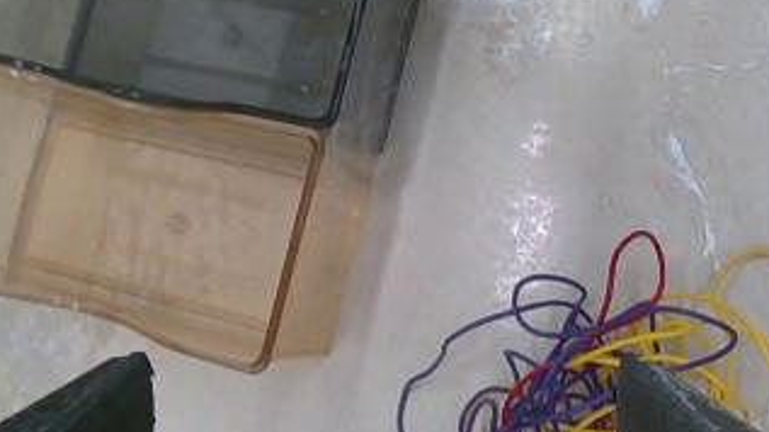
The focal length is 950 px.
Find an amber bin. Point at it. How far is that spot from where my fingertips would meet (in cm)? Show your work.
Where the fingertips would meet: pixel (380, 380), depth ≈ 14.8 cm
Amber bin: pixel (200, 229), depth ≈ 38.0 cm
Forward = object depth - fingertip depth = 38.0 - 14.8 = 23.2 cm
Right of the fingertips ≈ -8.5 cm
Down from the fingertips ≈ -2.2 cm
Total distance = √(forward² + right² + down²) = √(23.2² + (-8.5)² + (-2.2)²) = 24.8 cm
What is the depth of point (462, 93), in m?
0.36
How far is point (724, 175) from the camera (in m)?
0.33
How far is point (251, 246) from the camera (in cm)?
37.3
